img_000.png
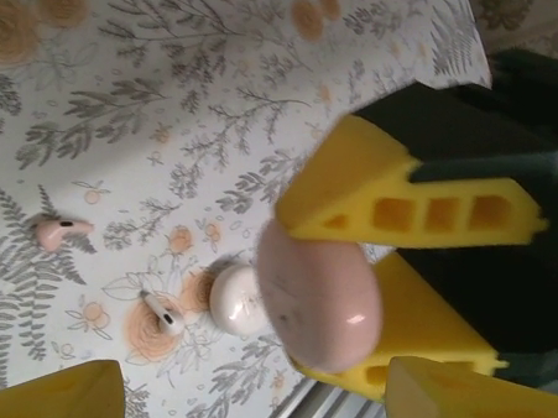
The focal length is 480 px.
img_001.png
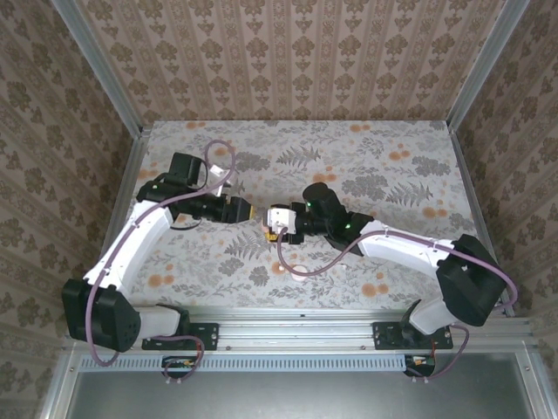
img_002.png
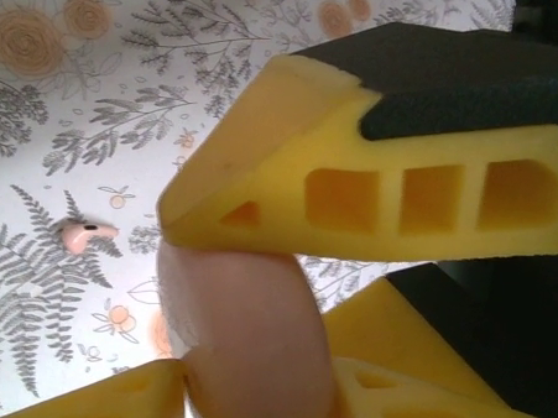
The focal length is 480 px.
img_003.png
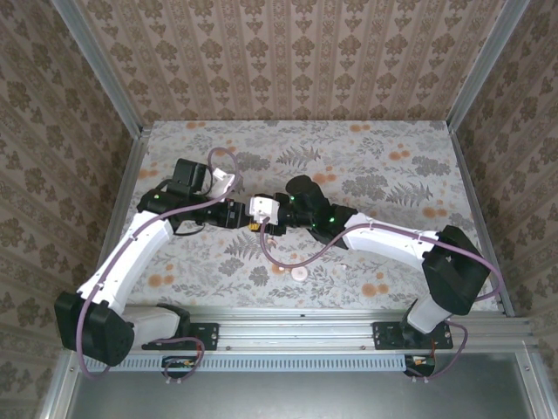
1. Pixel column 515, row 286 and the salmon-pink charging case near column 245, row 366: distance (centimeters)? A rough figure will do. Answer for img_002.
8
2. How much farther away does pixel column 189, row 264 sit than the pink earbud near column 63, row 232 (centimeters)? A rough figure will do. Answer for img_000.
7
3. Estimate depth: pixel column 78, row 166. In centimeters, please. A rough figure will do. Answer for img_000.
27
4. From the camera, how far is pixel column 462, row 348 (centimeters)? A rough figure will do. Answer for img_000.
16
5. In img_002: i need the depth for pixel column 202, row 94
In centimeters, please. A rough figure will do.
33
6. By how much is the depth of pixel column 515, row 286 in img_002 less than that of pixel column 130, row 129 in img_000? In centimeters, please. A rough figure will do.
18
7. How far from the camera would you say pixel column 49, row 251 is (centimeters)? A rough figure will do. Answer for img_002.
26
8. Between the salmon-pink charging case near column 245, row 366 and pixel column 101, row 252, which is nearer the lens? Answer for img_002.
salmon-pink charging case near column 245, row 366
